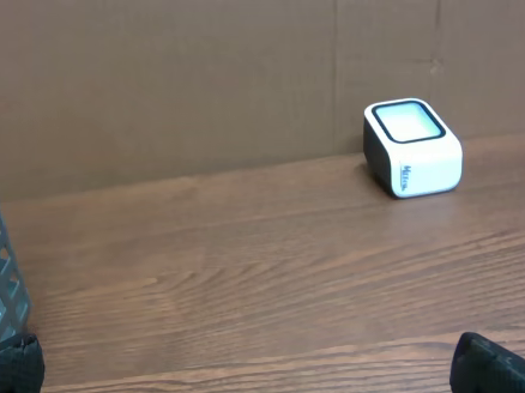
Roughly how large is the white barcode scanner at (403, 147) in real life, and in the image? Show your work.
Actual size ≈ 11.3 cm
Edges: (365, 154), (457, 139)
Apparent size = sqrt((457 - 365)^2 + (154 - 139)^2) = 93 px
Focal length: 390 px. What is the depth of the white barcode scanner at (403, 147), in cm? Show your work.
Distance from the camera = focal length * actual size / apparent size = 390 * 11.3 / 93 = 47.4 cm
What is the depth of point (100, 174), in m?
0.639
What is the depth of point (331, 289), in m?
0.361
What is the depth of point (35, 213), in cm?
57.8
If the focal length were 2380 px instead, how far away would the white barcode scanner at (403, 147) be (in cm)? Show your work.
Distance from the camera = focal length * actual size / apparent size = 2380 * 11.3 / 93 = 289.2 cm
